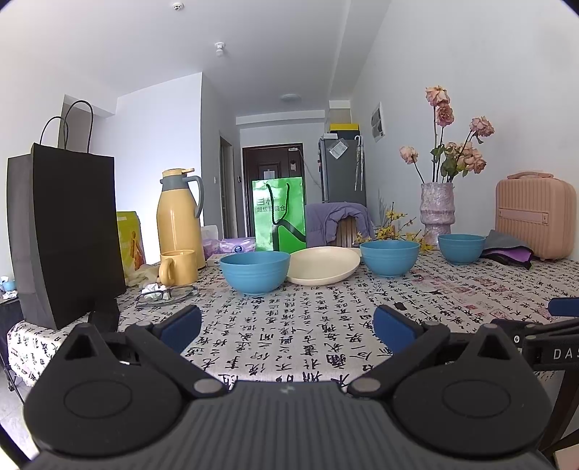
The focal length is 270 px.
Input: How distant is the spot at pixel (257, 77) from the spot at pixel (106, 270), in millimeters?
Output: 3510 mm.
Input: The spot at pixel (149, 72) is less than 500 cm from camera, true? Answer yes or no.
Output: Yes.
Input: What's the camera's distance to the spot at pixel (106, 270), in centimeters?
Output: 49.2 cm.
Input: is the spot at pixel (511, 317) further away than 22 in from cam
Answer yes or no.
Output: No.
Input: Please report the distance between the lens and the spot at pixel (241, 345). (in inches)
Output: 12.9 in.
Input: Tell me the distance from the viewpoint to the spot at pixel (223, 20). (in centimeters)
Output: 183.8 cm.
